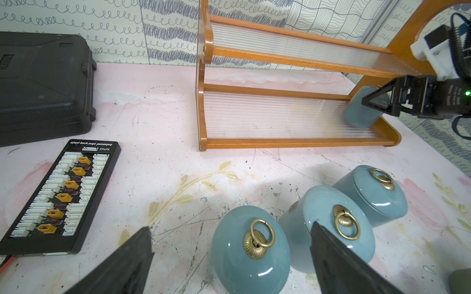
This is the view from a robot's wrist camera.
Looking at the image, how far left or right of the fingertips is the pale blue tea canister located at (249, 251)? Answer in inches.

0.6 inches right

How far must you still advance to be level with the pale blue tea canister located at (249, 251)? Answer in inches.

1.0 inches

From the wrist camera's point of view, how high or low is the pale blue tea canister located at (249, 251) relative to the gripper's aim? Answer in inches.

2.1 inches down

